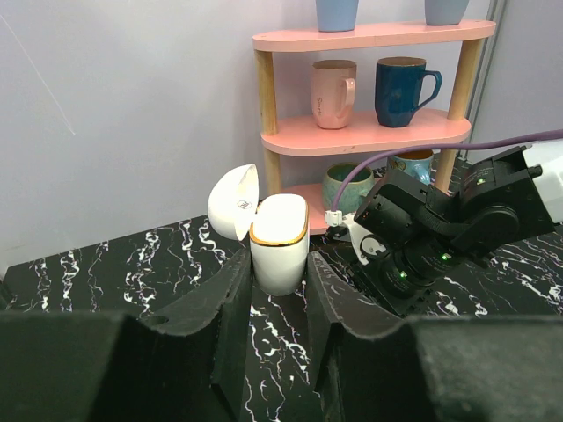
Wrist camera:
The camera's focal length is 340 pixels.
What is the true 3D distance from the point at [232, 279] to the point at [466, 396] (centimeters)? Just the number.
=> 8.2
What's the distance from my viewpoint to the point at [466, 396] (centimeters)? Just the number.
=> 2.9
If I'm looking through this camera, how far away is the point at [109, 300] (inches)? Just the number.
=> 22.7
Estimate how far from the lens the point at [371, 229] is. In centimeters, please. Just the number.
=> 36.1
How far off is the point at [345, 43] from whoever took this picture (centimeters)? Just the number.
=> 49.8
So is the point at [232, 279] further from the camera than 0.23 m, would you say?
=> no
